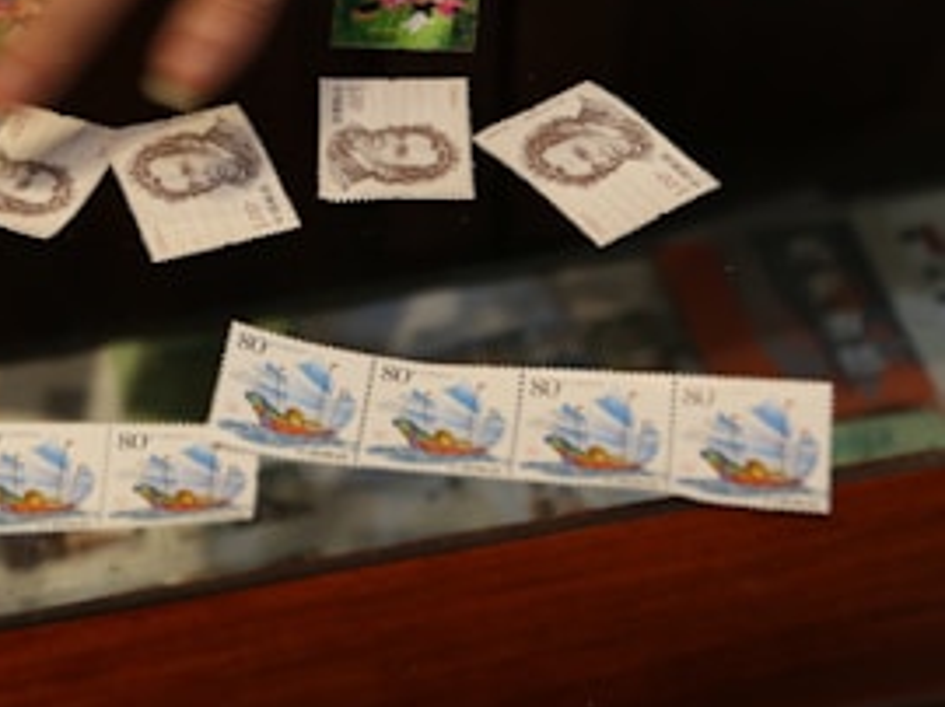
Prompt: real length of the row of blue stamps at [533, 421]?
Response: Roughly 13.8 centimeters

